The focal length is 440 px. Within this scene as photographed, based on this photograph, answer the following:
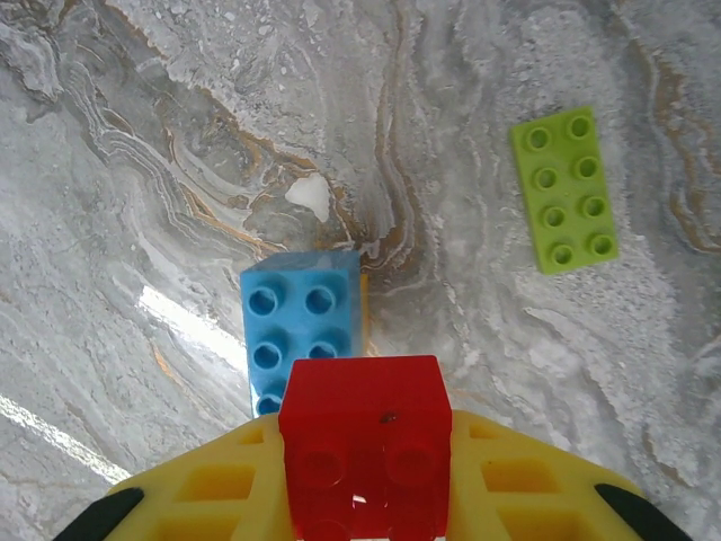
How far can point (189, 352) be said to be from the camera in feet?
0.707

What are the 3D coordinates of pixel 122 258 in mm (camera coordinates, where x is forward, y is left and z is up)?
(209, 115, 6)

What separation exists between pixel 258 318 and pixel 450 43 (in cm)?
13.7

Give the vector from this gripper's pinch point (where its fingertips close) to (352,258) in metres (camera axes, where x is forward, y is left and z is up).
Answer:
(0.069, 0.005, 0.040)

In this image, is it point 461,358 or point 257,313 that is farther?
point 461,358

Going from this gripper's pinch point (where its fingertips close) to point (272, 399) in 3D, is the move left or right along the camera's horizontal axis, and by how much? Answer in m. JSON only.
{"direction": "left", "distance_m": 0.028}

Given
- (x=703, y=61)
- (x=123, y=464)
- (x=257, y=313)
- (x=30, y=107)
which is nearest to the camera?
(x=257, y=313)

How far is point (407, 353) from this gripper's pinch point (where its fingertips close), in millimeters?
116

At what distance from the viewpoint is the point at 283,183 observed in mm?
197

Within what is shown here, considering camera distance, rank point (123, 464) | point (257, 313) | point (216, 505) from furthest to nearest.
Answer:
point (123, 464) > point (257, 313) > point (216, 505)

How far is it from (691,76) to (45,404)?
0.337 m

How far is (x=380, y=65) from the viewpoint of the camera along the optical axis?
185 mm

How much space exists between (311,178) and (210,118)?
0.052 m

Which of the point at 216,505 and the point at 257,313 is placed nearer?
the point at 216,505

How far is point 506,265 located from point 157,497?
16.7cm

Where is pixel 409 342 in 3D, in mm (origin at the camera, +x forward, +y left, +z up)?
(206, -22, -33)

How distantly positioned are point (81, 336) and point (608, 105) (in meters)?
0.266

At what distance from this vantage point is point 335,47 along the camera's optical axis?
185 mm

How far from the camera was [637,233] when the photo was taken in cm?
18.9

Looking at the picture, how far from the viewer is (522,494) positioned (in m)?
0.061

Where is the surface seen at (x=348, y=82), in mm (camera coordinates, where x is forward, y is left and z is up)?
(187, 6, 80)

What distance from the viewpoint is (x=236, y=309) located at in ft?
0.688

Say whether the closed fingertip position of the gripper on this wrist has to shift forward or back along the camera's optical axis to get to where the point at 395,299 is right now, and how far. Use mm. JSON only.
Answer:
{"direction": "forward", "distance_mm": 109}

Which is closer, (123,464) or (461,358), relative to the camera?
(461,358)

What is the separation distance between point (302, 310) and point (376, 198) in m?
0.081

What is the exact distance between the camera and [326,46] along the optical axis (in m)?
0.185

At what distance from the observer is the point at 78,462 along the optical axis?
232mm
